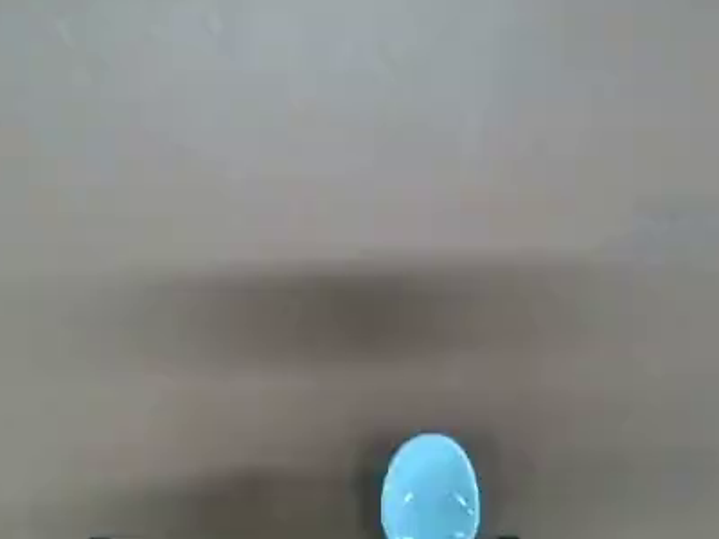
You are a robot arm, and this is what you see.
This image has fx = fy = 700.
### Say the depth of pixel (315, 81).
21.6cm

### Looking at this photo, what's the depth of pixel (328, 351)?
22.8cm

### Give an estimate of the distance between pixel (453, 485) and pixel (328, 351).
6.0cm

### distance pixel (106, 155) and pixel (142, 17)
4.2cm

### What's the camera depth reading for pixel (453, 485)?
22.3cm

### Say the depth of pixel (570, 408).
23.1cm

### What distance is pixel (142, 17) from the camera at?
21.3cm

